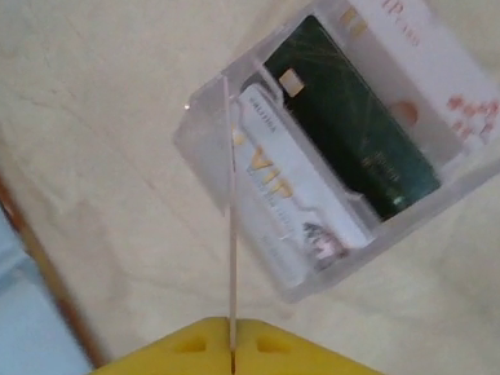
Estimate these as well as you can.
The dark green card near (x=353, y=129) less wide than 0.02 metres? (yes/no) No
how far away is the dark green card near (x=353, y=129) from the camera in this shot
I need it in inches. Roughly 8.6 inches
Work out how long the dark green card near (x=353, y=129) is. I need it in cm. Roughly 8.8 centimetres
